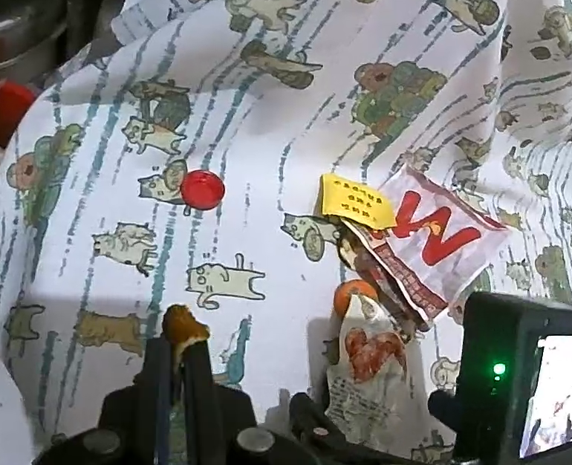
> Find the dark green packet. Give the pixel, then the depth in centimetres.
The camera can't see the dark green packet from here.
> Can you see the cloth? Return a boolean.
true
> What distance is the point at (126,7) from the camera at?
37.4 cm or so.
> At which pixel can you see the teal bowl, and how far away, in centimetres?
This image doesn't seem to have a teal bowl in it.
